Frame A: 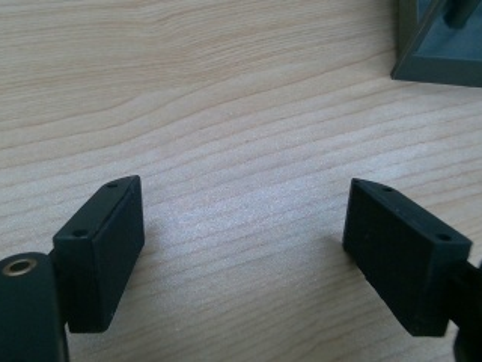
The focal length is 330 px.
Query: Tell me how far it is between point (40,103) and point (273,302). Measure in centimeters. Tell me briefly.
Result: 12.1 cm
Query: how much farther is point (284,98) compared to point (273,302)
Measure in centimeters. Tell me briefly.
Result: Around 4.1 cm, I think.
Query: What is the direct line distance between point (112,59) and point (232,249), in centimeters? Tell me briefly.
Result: Close to 10.3 cm.
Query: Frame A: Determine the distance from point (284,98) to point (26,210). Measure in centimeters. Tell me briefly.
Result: Looks like 11.1 cm.
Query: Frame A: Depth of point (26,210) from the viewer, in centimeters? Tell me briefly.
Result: 10.8 cm, roughly.
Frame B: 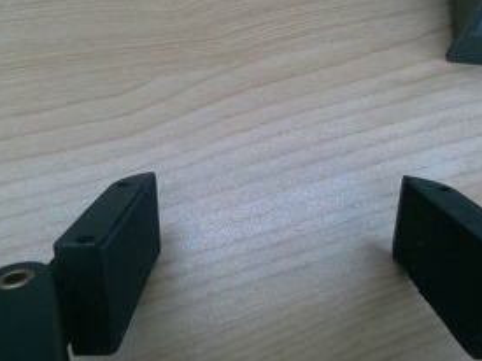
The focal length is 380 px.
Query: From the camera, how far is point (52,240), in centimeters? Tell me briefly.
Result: Estimated at 11.0 cm.
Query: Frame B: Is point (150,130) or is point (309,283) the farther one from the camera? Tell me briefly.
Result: It's point (150,130).
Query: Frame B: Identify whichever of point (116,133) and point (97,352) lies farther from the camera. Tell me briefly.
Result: Point (116,133), I'd say.
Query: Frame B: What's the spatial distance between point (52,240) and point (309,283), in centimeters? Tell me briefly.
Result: Somewhere around 7.5 cm.
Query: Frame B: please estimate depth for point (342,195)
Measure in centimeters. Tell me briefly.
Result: Looks like 12.1 cm.
